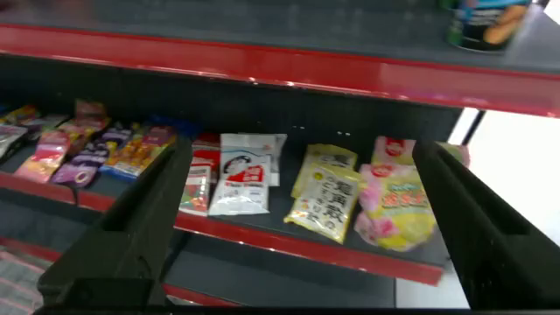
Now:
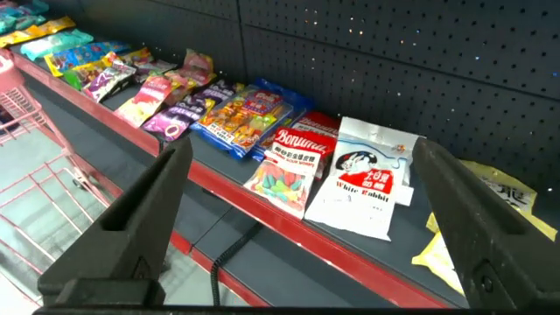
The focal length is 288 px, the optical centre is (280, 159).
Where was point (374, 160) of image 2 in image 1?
[249, 160]
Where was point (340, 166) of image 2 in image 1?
[226, 171]
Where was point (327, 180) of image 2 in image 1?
[219, 183]
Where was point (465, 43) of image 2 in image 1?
hidden
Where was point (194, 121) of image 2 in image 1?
[101, 163]
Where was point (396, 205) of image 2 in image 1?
[270, 187]
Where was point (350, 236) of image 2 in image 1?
[242, 218]
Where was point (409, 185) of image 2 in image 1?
[278, 171]
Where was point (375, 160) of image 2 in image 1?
[250, 160]
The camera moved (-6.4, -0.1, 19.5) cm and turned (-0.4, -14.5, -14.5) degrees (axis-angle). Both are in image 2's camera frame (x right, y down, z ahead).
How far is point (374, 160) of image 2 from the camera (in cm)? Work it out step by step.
Match in image 1: (249, 160)
Lens distortion: small
Corrected for the turn = (249, 160) rotated by (0.4, 14.5, 14.5) degrees = (323, 159)
Shift in x = 323 - 374 = -51 px
Pixels from centre = 323 - 280 = 43 px
Depth = (focal length * move right - pixels from centre * move ahead) / shift = (288 * (-6.4) - 43 * 19.5) / (-51) = (-1843.2 - 838.5) / (-51) = -2681.7 / (-51) = 52.6 cm
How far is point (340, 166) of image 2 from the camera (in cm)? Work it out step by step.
Match in image 1: (226, 171)
Lens distortion: small
Corrected for the turn = (226, 171) rotated by (0.4, 14.5, 14.5) degrees = (298, 164)
Shift in x = 298 - 340 = -42 px
Pixels from centre = 298 - 280 = 18 px
Depth = (focal length * move right - pixels from centre * move ahead) / shift = (288 * (-6.4) - 18 * 19.5) / (-42) = (-1843.2 - 351) / (-42) = -2194.2 / (-42) = 52.2 cm
